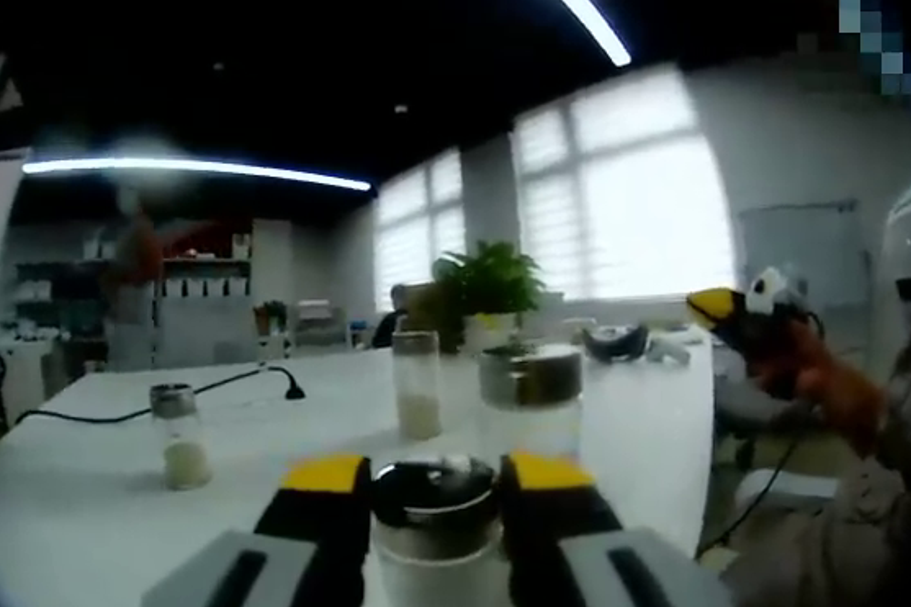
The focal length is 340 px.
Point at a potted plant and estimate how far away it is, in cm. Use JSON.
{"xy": [491, 285], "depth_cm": 104.4}
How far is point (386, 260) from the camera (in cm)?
439.1
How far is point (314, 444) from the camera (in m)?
0.35
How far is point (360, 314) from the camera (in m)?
4.81
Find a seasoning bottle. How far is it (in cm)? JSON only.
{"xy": [416, 350], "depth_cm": 38.0}
